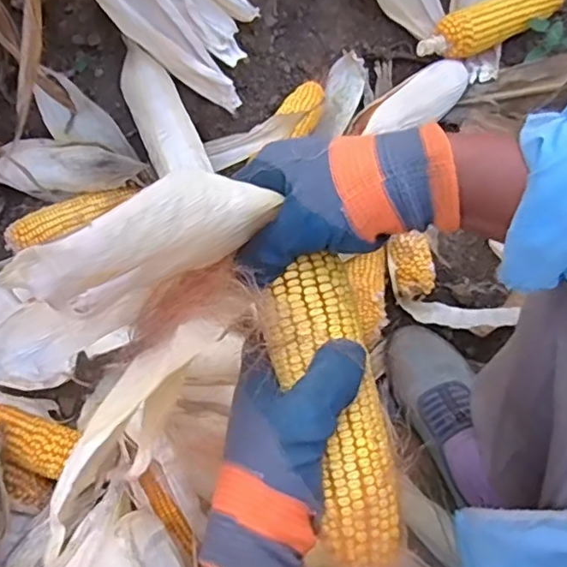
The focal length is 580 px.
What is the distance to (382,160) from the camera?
29.5 cm

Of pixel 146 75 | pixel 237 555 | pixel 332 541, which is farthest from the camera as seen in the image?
pixel 146 75

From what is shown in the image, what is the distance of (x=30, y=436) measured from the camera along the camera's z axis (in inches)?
24.01

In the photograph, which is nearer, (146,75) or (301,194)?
(301,194)

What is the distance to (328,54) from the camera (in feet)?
2.608

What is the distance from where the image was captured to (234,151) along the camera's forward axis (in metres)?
0.701

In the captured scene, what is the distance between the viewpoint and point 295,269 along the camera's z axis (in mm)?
342

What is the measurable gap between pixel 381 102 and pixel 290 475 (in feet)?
1.859

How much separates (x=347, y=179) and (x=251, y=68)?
19.88 inches

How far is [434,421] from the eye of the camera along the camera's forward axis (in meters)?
0.650

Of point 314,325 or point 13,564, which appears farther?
point 13,564

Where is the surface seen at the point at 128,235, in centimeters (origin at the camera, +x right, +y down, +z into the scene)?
(-6.6, -2.1, 24.5)

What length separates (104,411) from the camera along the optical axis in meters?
0.267

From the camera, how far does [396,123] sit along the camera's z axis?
0.709 meters

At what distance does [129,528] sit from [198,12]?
57.2 centimetres

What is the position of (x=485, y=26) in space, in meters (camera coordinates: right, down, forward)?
(0.264, -0.338, 0.762)

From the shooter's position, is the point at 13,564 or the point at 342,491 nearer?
the point at 342,491

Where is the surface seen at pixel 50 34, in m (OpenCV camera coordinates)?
(-0.295, -0.316, 0.704)

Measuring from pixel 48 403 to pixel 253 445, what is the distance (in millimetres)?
420

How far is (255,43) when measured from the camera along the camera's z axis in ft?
2.439

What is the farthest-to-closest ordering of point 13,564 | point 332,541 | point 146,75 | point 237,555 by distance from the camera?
point 146,75
point 13,564
point 332,541
point 237,555

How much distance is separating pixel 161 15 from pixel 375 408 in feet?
1.785

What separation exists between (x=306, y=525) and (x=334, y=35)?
66.7 cm
